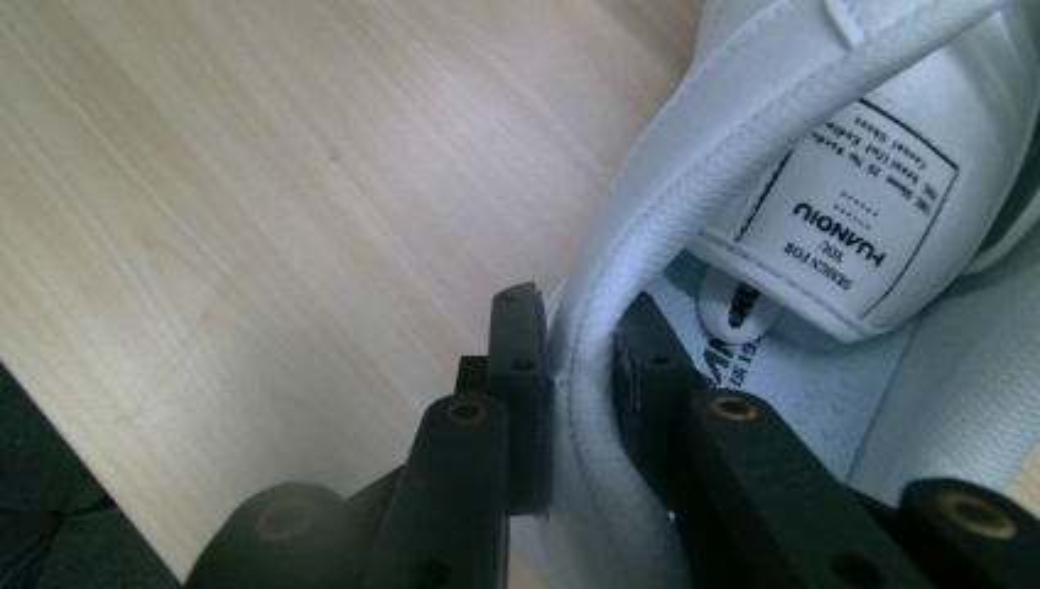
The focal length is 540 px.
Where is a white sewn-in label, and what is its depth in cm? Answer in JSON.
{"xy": [835, 219], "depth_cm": 15.3}
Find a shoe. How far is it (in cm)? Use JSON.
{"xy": [795, 82], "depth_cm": 8.6}
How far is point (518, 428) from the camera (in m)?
0.081
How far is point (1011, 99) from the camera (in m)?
0.153
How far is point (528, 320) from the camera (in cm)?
9.5
